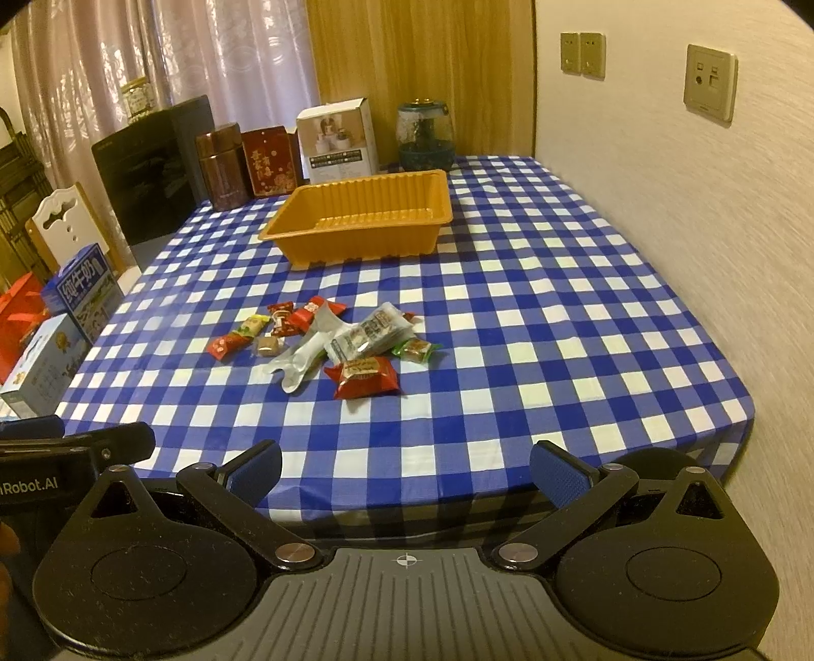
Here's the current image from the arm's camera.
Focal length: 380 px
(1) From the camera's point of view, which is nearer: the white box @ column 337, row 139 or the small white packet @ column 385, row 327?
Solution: small white packet
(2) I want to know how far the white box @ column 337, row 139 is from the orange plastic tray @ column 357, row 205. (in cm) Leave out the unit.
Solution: 17
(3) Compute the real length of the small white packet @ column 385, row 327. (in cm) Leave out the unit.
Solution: 8
